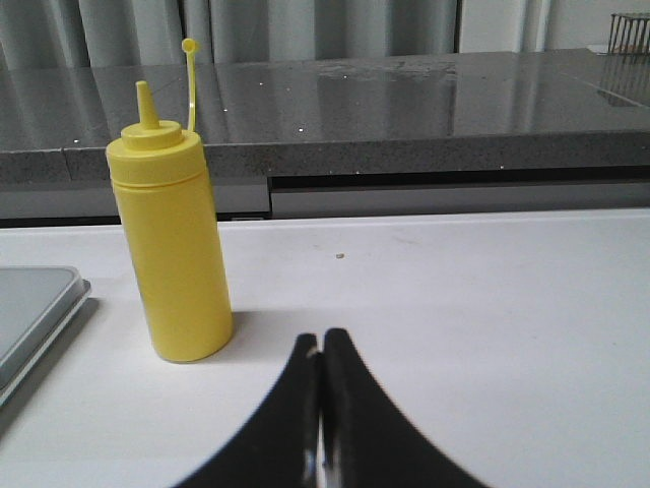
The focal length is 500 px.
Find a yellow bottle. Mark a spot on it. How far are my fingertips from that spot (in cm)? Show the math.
Where the fingertips would meet: at (331, 368), depth ≈ 11.7 cm
Yellow bottle: at (156, 160), depth ≈ 29.9 cm
Ahead = object depth - fingertip depth = 29.9 - 11.7 = 18.2 cm
Right of the fingertips ≈ -10.4 cm
Down from the fingertips ≈ -7.5 cm
Distance = √(ahead² + right² + down²) = √(18.2² + (-10.4)² + (-7.5)²) = 22.3 cm
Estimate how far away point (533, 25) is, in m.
1.023
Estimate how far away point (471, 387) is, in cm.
33.2
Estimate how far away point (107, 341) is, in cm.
39.6
